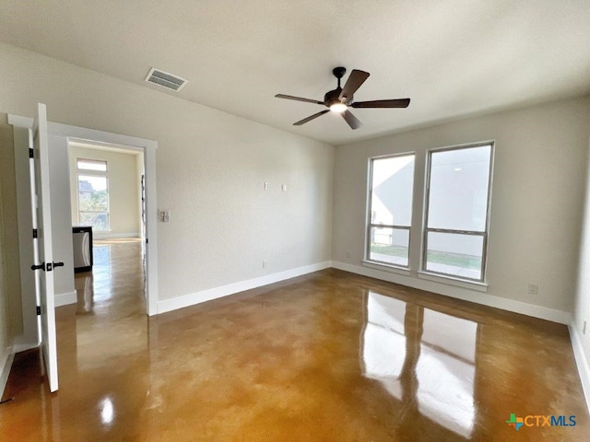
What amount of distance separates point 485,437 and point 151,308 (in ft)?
11.1

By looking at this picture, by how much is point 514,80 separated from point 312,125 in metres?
2.56

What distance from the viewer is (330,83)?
2.69 metres

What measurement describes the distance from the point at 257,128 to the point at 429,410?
13.2ft

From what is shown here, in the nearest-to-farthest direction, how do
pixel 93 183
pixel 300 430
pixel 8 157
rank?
pixel 300 430, pixel 8 157, pixel 93 183

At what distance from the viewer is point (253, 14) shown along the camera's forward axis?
1.76m

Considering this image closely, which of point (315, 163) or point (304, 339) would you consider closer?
point (304, 339)

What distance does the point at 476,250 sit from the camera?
379 cm

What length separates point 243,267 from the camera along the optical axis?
407 centimetres

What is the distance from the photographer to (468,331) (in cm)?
282

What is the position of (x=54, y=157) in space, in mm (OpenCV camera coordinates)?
(-3171, -834, 3227)

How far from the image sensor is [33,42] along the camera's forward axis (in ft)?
6.97

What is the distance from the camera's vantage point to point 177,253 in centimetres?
328

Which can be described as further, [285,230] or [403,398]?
[285,230]

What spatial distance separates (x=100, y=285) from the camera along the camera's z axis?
4.16 metres

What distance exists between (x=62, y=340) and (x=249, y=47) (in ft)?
11.2

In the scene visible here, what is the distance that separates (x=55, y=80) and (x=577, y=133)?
227 inches

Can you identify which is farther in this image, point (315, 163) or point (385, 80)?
point (315, 163)

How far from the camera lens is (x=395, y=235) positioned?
4762 mm

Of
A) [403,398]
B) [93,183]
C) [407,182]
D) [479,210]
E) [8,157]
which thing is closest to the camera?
[403,398]

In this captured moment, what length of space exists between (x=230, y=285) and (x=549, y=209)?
4.52 metres

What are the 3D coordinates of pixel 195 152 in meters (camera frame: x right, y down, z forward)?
(-1.36, -0.94, 3.35)

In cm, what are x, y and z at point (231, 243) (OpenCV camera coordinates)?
(-100, 36, 386)
